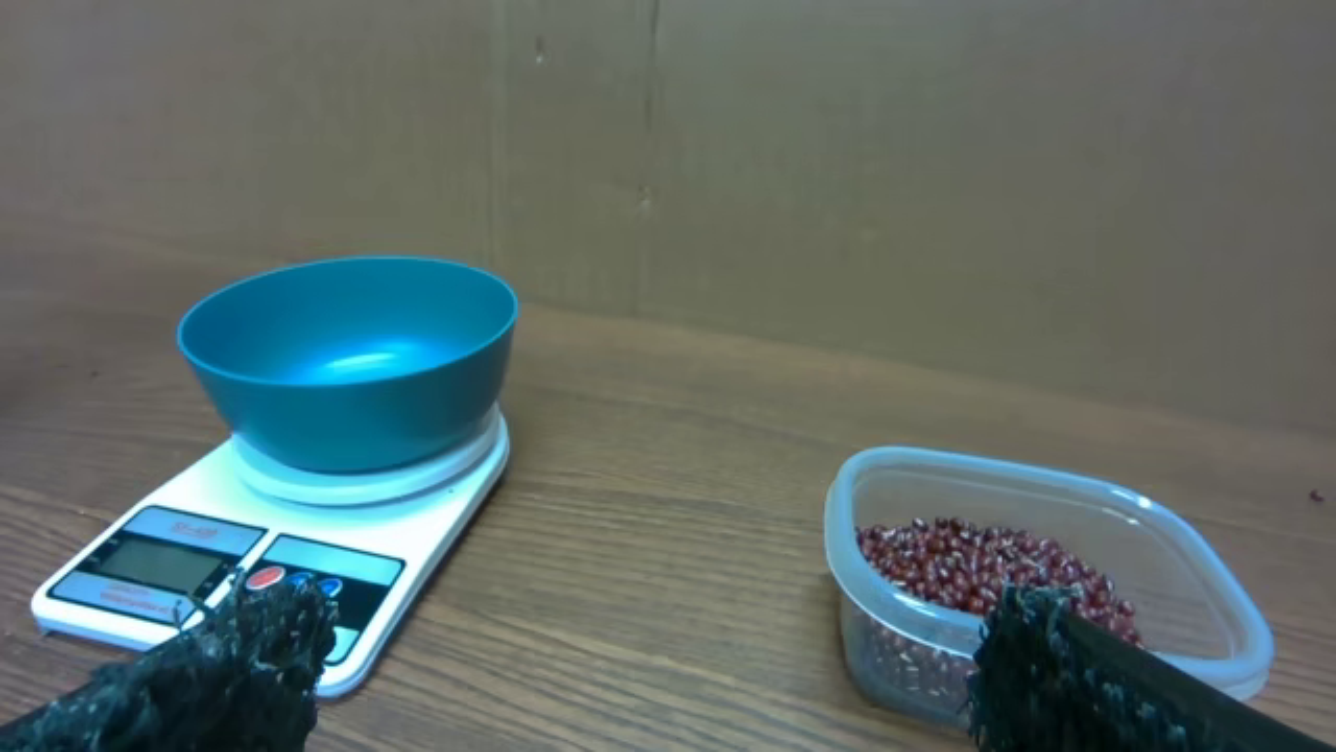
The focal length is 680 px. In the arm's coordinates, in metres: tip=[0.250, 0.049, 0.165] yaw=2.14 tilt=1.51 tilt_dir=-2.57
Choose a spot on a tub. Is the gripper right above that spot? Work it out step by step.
Tub: at (877, 491)
Where the gripper would land: below the picture
Error right in the picture ≈ 0.112 m
Error up in the picture ≈ 0.197 m
Picture right, in the arm's axes = (cos(yaw), sin(yaw)) = (cos(2.14), sin(2.14)) = (-0.539, 0.842)
Picture up, in the arm's axes = (-sin(yaw), cos(yaw)) = (-0.842, -0.539)
Move = error right × picture right + error up × picture up = 0.112 × (-0.539, 0.842) + 0.197 × (-0.842, -0.539) = (-0.226, -0.012) m
Target = tip + move = (0.250, 0.049) + (-0.226, -0.012) = (0.024, 0.037) m
Length of the move = √((-0.226)² + (-0.012)²) = 0.226 m
Lined up (within 0.02 m)? 0.226 ≥ 0.02, so no
